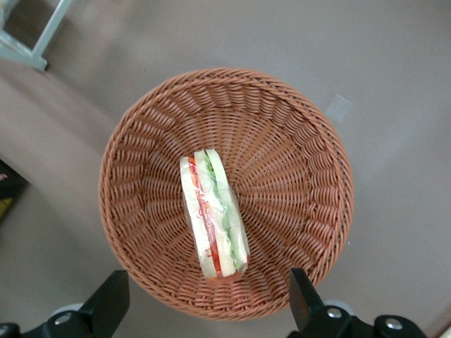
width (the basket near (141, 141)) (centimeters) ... 29.0
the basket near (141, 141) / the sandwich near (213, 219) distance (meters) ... 0.140
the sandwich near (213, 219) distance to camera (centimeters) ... 27.2
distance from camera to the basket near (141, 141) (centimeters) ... 33.5
